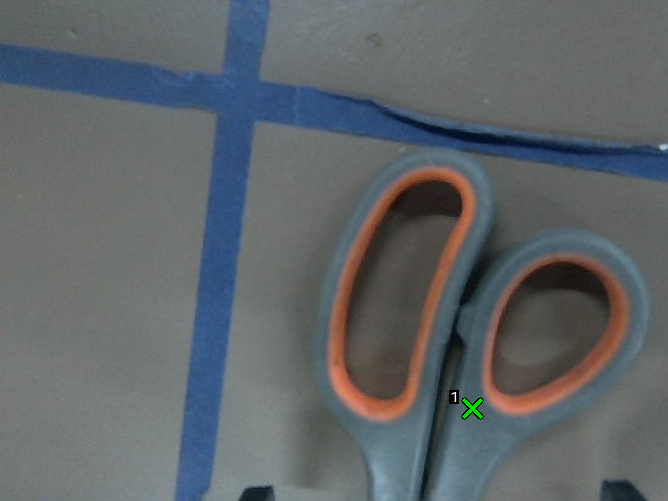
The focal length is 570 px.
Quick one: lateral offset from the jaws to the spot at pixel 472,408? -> Right 0.3 in
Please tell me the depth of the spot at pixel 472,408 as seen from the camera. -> 5.6 in
